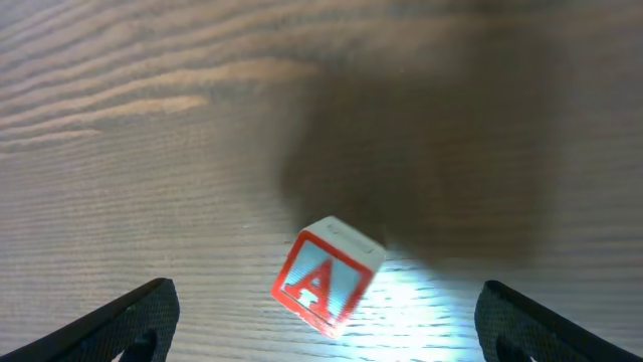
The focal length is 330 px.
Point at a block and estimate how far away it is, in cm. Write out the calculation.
Pixel: (327, 287)
Endpoints: (290, 252), (362, 295)
Apparent span = sqrt((362 - 290)**2 + (295 - 252)**2) = 84 px
True span ~ 2.8 cm
Distance = focal length * true span / apparent span = 330 * 2.8 / 84 = 11.0 cm
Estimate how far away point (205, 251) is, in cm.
16.3
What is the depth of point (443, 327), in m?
0.13
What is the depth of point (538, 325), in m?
0.07
